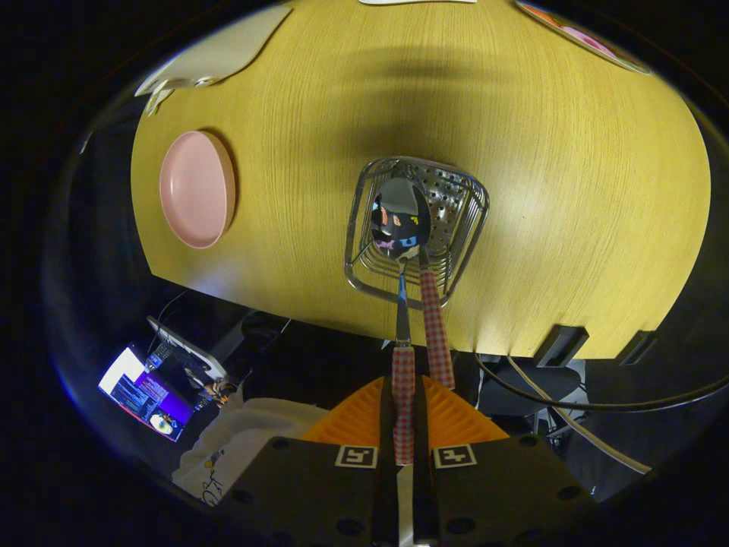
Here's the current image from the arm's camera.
<question>How much farther than the wooden table @ [582, 197] is the point at [569, 372] from the camera, in metres? A rough figure will do.</question>
<answer>0.37 m</answer>
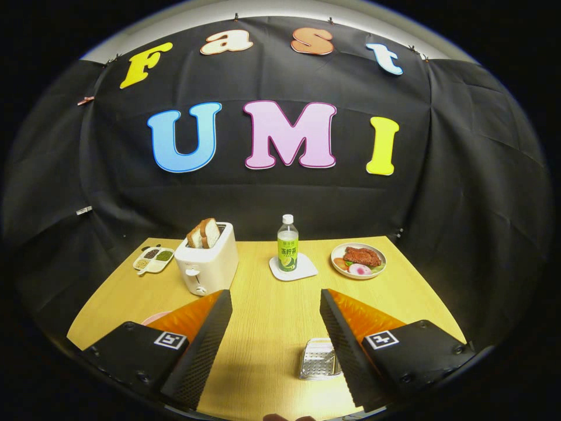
<question>How much farther than the toaster @ [208, 266] is the point at [269, 169] from the camera, in metres? A rough figure will do.</question>
<answer>0.32 m</answer>
